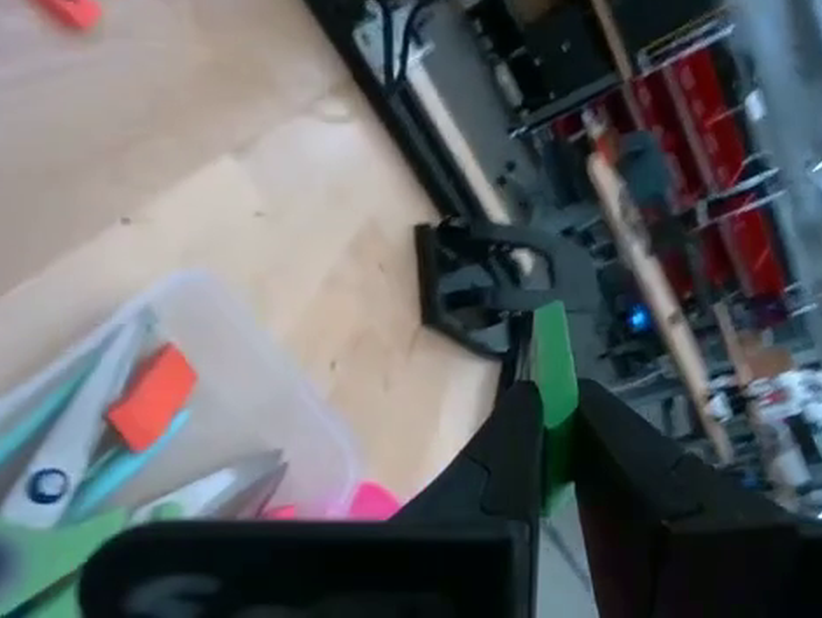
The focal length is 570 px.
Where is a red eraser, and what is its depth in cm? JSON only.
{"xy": [165, 380], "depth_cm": 23.0}
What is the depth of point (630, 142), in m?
3.384
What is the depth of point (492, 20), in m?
4.098
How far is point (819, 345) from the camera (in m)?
4.612
